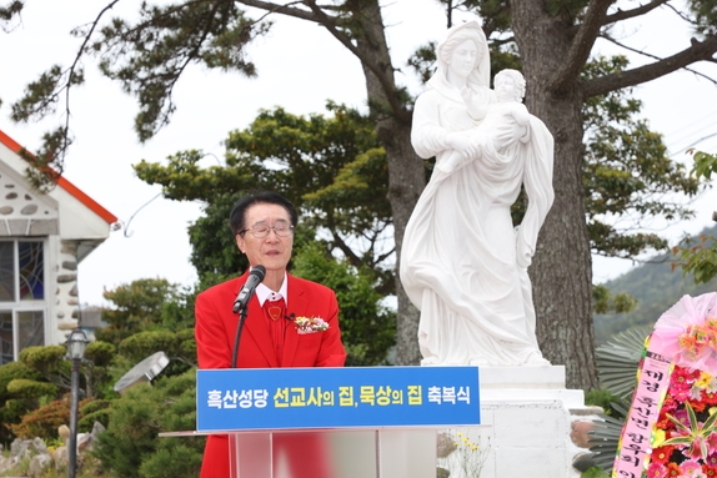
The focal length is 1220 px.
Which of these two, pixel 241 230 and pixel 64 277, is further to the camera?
pixel 64 277

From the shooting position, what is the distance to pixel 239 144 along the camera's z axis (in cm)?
1887

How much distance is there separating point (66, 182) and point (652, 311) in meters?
24.9

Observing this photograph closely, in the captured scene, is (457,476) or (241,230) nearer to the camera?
(241,230)

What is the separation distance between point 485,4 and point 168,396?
6.10 meters

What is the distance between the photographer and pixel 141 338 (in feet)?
41.8

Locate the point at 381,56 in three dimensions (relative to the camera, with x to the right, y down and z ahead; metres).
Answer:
(0.26, -2.02, 13.52)

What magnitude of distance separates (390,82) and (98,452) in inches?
203

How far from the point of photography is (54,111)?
44.5 ft

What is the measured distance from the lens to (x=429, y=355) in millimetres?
6927

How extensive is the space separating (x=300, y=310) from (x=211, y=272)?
44.3 ft

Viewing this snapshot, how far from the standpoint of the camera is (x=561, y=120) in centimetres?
1062

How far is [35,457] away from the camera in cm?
1091

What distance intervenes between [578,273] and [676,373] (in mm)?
6749

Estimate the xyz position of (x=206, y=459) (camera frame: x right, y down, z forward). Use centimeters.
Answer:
(-44, 65, 357)

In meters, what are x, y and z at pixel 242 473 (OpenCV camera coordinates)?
(-0.29, 0.59, 3.07)

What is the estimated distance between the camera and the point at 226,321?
3.64 m

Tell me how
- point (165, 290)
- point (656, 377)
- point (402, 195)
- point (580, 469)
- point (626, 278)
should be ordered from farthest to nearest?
1. point (626, 278)
2. point (165, 290)
3. point (402, 195)
4. point (580, 469)
5. point (656, 377)

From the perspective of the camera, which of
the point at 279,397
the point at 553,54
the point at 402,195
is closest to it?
the point at 279,397

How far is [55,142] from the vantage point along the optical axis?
13.5 metres

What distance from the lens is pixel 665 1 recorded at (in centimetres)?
1045

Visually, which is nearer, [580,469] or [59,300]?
[580,469]

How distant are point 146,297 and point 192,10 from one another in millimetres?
5237
